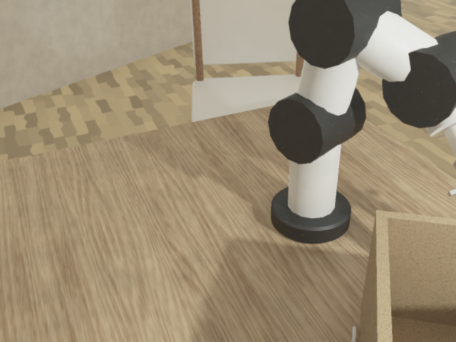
Would the spot at pixel (x=367, y=239) be more than 200 centimeters from the camera in this shot? (Y/N)
N
The spot at pixel (x=221, y=185) is how far from the spot at pixel (x=396, y=317)? Roughly is fine.
about 42 centimeters
Where along the depth axis is the spot at pixel (x=396, y=317), counting from the camera? Roughly is fine.
about 71 centimeters
What distance separates the spot at pixel (x=455, y=255) from the spot at pixel (x=212, y=242)? Roughly is fine.
about 38 centimeters
Need depth of the spot at pixel (x=221, y=185) from the camera. Roughly is fine.
about 100 centimeters
Quick one: depth of the spot at pixel (x=212, y=242)? Roughly is fine.
about 86 centimeters
How far is the spot at pixel (x=404, y=224) located from the spot at pixel (x=367, y=239)? Roughly is fine.
about 23 centimeters
